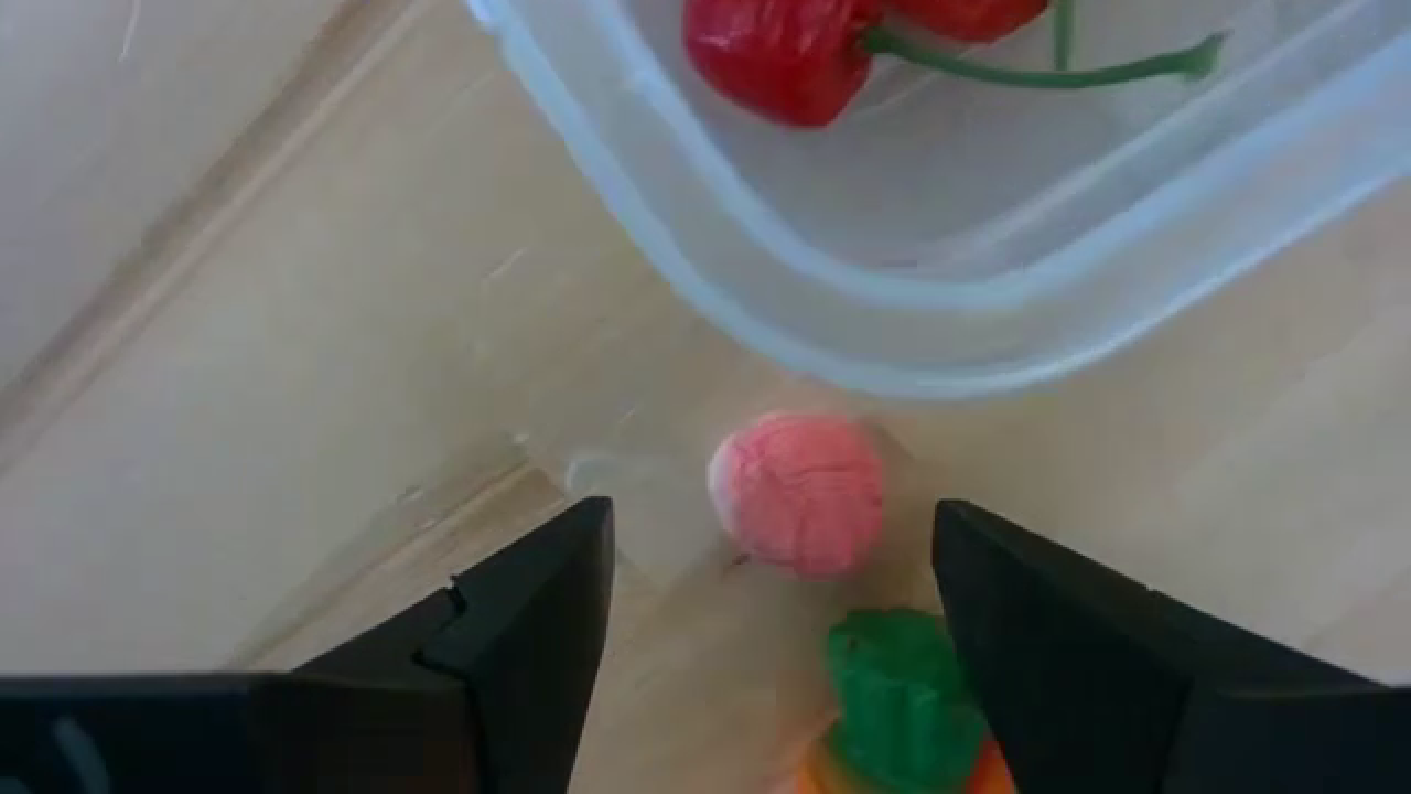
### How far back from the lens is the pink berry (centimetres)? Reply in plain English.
The pink berry sits 11.5 cm from the camera.

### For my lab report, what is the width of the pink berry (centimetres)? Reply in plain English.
The physical width of the pink berry comes out to 2.9 cm.

